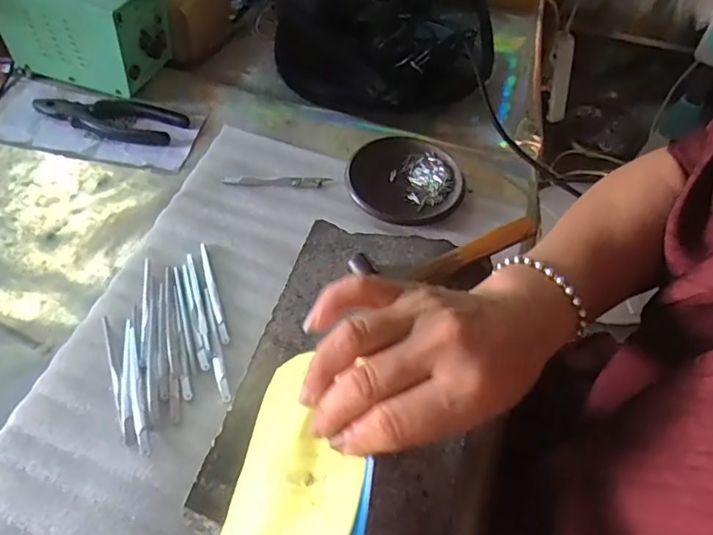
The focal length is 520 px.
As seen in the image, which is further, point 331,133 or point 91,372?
point 331,133

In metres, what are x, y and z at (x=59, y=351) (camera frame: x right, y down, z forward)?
(-0.234, 0.066, 0.405)

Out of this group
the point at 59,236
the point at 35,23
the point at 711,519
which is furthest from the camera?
the point at 35,23

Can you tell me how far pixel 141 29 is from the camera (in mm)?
556

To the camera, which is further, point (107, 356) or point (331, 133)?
point (331, 133)

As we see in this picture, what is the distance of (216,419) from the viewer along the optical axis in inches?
15.08

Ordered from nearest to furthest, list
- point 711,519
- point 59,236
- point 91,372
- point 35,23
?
point 711,519 → point 91,372 → point 59,236 → point 35,23

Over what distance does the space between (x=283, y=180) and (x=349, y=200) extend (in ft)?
0.23

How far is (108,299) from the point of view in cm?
43.2

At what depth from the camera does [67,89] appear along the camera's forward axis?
580 millimetres

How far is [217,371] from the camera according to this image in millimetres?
404

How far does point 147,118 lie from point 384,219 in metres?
0.29

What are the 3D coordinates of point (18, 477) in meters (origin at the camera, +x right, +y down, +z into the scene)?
(-0.232, 0.144, 0.354)

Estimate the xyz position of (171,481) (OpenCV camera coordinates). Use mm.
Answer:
(-127, 147, 357)

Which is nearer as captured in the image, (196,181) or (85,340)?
(85,340)

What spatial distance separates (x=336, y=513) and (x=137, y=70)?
50.6 cm

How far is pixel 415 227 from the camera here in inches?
18.94

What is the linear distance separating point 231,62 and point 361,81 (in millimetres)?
191

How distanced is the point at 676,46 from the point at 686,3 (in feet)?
0.65

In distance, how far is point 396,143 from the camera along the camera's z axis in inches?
21.10

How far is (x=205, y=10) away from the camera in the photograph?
614mm

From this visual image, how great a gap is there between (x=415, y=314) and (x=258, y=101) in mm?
427

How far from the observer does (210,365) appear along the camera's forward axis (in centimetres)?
40.6
